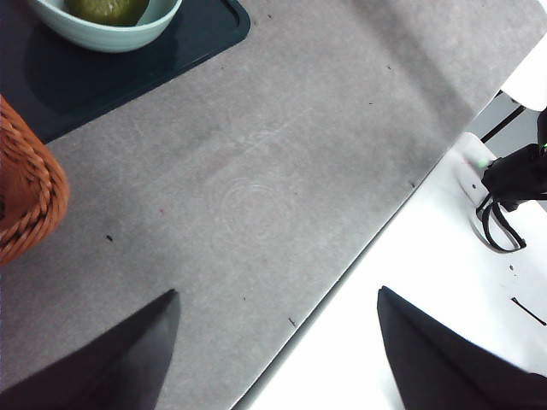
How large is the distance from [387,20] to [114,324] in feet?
1.634

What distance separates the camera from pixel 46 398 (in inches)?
2.71

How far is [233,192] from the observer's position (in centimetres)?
34.5

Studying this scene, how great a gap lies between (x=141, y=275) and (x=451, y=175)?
37.5 cm

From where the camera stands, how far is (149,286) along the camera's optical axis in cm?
28.9

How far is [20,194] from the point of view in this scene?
0.239 meters

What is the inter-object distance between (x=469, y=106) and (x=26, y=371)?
0.572 meters

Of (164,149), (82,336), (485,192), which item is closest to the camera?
(82,336)

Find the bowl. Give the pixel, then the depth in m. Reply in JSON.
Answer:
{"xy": [112, 35], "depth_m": 0.288}

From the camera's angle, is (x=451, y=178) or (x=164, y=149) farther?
(x=451, y=178)

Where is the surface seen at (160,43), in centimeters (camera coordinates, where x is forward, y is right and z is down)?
(36.3, -11.1, -15.1)

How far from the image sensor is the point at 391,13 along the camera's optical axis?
0.542 m

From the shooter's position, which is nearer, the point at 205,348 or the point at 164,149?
the point at 205,348

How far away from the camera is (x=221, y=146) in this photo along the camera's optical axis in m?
0.356

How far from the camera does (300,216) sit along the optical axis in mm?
365

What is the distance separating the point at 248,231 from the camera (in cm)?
33.8

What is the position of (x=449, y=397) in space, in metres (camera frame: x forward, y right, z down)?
(0.080, 0.034, 0.039)

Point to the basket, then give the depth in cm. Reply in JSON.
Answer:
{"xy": [21, 196], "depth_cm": 23.9}

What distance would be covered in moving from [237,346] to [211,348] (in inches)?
0.80

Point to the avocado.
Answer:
(107,9)
